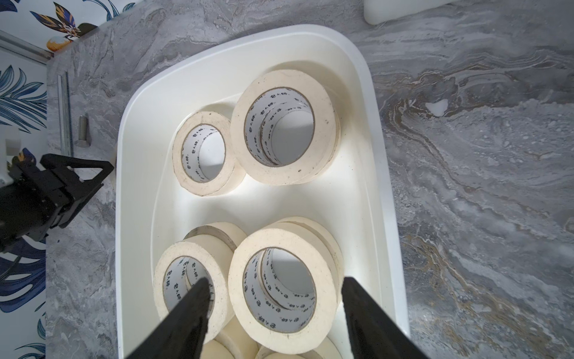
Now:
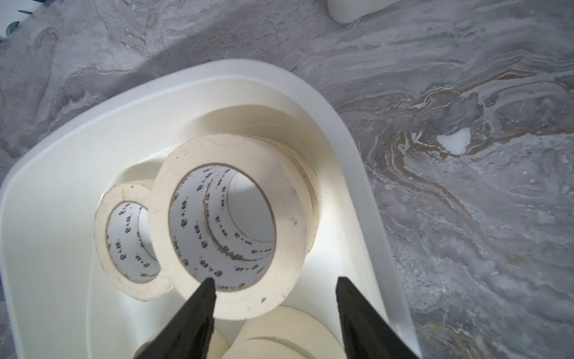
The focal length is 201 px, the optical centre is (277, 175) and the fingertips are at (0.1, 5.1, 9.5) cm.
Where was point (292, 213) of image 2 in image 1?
[326, 117]
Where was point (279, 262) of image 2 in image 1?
[313, 147]
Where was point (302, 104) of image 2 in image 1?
[347, 53]
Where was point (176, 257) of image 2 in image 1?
[245, 145]
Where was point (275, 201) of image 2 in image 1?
[317, 109]
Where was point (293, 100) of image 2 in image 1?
[342, 50]
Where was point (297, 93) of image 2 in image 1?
[345, 46]
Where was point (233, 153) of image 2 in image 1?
[295, 81]
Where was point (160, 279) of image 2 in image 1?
[218, 180]
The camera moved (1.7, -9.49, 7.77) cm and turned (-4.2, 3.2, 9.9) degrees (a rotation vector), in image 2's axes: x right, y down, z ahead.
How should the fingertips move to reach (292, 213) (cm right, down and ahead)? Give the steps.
Same point in image 1: (326, 117)
Lens distortion: small, but non-square pixels can throw off triangulation
Depth ≈ 11.2 cm
Right of the camera ≈ 0.8 cm
Down from the camera ≈ 1.9 cm
From the fingertips = (right, down, depth) - fingertips = (0.8, 1.9, 11.2) - (0.1, 5.1, 9.5) = (0.7, -3.2, 1.7) cm
Between the fingers? no
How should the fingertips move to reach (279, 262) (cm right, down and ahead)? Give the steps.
Same point in image 1: (313, 147)
Lens distortion: small
Without the rotation = (313, 147) rotated by (4.2, -3.2, -9.9) degrees = (295, 127)
Parallax in y = 127 - 262 = -135 px
Pixels from centre = 127 - 175 = -48 px
Depth = (focal length × move down - pixels from centre × move ahead) / parallax = (201 × (-9.49) - (-48) × 7.77) / (-135) = (-1907.49 - (-372.96)) / (-135) = -1534.53 / (-135) = 11.4 cm
Right of the camera ≈ 0.1 cm
Down from the camera ≈ 4.6 cm
From the fingertips = (right, down, depth) - fingertips = (0.1, 4.6, 11.4) - (0.1, 5.1, 9.5) = (0.0, -0.5, 1.9) cm
Between the fingers? no
